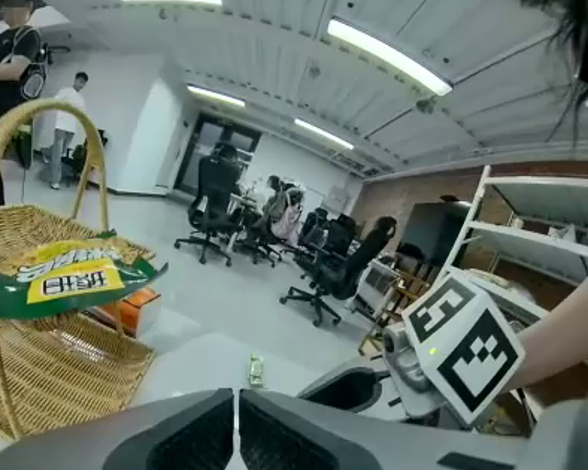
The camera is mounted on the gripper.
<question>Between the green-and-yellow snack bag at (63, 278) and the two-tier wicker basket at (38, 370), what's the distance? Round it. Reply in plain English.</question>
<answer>The estimated distance from the two-tier wicker basket at (38, 370) to the green-and-yellow snack bag at (63, 278) is 0.2m.</answer>
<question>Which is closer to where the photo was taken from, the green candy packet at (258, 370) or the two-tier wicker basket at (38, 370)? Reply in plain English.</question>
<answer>The green candy packet at (258, 370) and the two-tier wicker basket at (38, 370) differ in depth, and the closer of them is the two-tier wicker basket.</answer>
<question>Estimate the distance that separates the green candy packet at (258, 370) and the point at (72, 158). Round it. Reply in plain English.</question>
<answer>Measured point to point, the green candy packet at (258, 370) and the point at (72, 158) are 4.6m apart.</answer>
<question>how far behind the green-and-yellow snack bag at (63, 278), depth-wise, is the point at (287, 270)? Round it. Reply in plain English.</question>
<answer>Behind the green-and-yellow snack bag at (63, 278), at a greater camera distance, sits the point at (287, 270), by 3.3m.</answer>
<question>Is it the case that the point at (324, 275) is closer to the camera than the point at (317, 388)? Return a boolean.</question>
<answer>false</answer>
